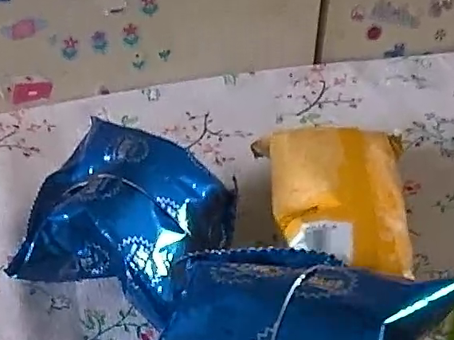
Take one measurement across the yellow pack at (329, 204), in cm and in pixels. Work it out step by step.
True size: about 5.6 cm
Edges: (271, 211), (403, 197)
Apparent size = sqrt((403 - 271)^2 + (211 - 197)^2) = 133 px
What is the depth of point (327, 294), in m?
0.128
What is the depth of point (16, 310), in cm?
23.4
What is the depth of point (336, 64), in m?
0.398
